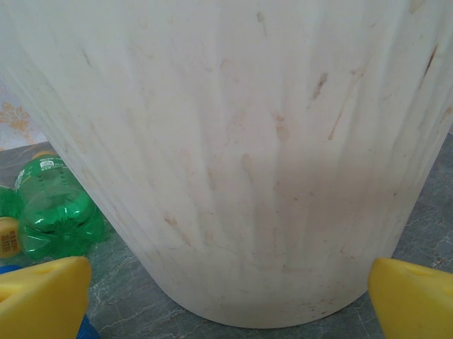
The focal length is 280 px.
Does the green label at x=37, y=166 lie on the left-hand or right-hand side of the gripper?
left
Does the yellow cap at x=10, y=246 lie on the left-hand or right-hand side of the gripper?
left
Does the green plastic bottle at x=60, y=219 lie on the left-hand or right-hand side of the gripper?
left
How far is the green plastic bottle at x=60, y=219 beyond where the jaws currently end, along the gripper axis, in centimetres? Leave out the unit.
10.3
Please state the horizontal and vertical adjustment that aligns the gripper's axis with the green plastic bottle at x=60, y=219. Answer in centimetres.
left by 13.0; down by 5.6
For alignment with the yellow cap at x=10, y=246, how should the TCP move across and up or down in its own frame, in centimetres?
left by 18.2; down by 8.7
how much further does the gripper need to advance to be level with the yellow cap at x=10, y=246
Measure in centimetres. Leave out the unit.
10.7
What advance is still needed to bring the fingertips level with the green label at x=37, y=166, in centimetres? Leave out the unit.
16.5
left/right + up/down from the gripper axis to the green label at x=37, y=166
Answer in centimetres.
left by 18.2; down by 4.0
